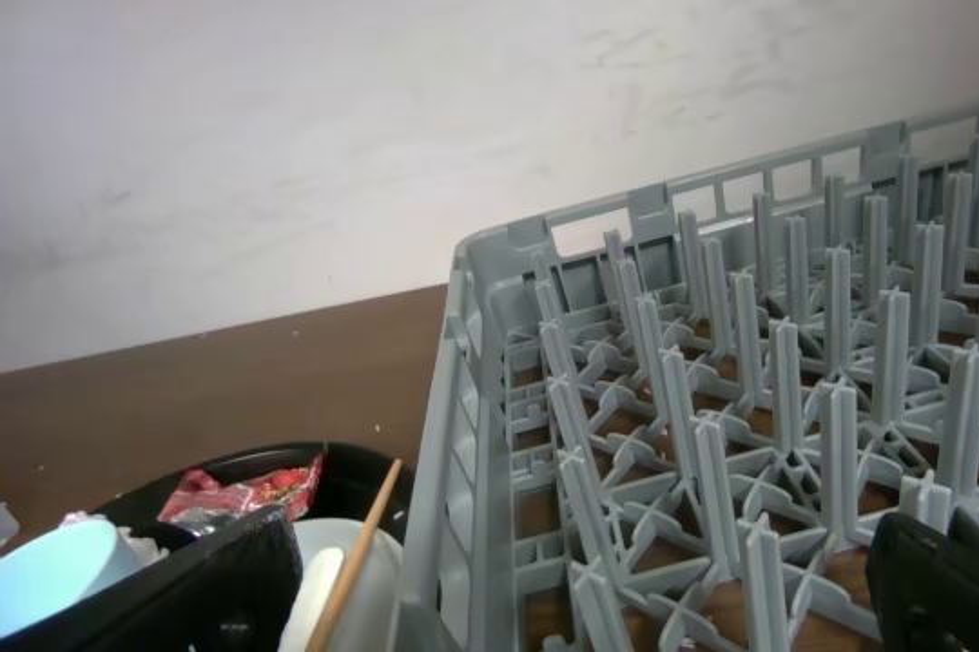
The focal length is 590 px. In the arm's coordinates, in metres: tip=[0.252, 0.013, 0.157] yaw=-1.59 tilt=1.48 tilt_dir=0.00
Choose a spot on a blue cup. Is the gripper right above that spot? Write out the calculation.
Blue cup: at (75, 560)
Going straight down, the gripper lands: below the image
Gap right in the image ≈ -0.243 m
Gap up in the image ≈ 0.102 m
Image right, in the arm's axes = (cos(yaw), sin(yaw)) = (cos(-1.59), sin(-1.59)) = (-0.019, -1.000)
Image up, in the arm's axes = (-sin(yaw), cos(yaw)) = (1.000, -0.019)
Move = gap right × image right + gap up × image up = -0.243 × (-0.019, -1.000) + 0.102 × (1.000, -0.019) = (0.107, 0.241) m
Goal = tip + move = (0.252, 0.013) + (0.107, 0.241) = (0.359, 0.254) m
Distance to move = √(0.107² + 0.241²) = 0.264 m
Lined up (within 0.02 m)? 0.264 ≥ 0.02, so no
